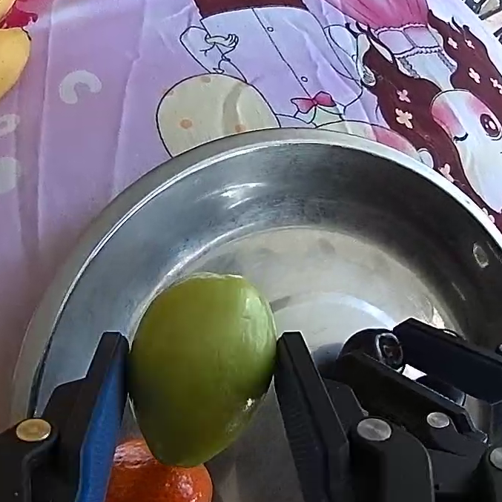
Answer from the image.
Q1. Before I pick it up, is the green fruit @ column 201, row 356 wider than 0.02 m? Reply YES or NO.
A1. YES

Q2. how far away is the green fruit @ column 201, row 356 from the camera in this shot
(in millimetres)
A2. 107 mm

